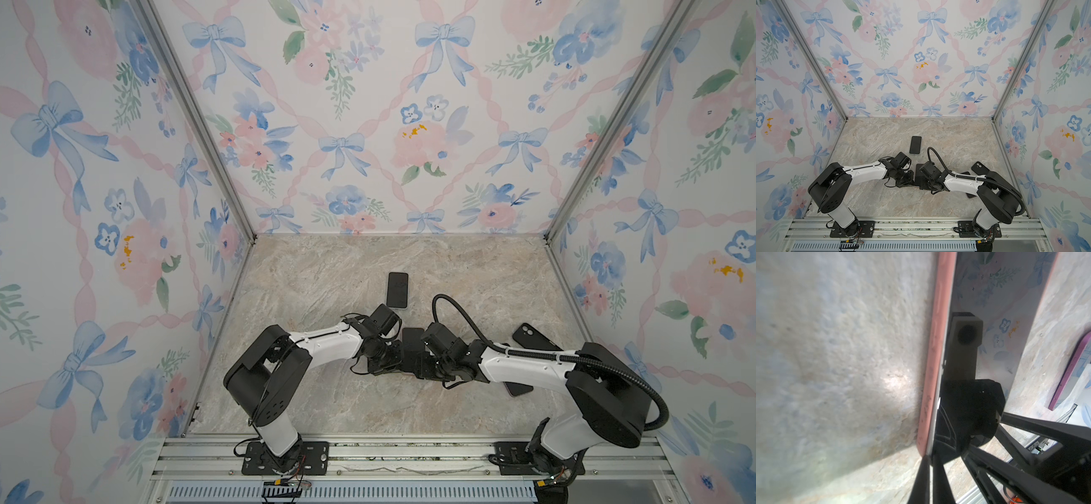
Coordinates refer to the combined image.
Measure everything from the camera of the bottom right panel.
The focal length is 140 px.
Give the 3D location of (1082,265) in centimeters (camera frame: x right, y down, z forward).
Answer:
(13.8, -9.2, 11.8)

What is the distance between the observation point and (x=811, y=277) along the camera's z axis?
46mm

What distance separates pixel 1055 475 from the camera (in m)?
0.112

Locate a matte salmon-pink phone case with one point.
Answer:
[935,361]

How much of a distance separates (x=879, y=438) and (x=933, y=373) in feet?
0.159

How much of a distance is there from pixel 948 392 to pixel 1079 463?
0.116 meters

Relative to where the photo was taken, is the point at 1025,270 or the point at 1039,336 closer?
the point at 1025,270

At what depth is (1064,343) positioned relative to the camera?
6.80 inches

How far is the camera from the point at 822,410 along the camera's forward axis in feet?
0.205

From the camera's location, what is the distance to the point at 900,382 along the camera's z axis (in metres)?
0.076

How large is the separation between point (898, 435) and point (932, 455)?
0.086 feet

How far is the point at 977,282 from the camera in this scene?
0.243ft

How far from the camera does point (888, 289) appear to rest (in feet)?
0.186

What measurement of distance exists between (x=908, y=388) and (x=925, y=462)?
0.138 feet

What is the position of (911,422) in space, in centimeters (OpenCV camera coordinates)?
(-0.7, 2.7, 9.2)

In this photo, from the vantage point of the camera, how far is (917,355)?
0.075 m

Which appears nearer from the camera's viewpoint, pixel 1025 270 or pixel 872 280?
pixel 872 280
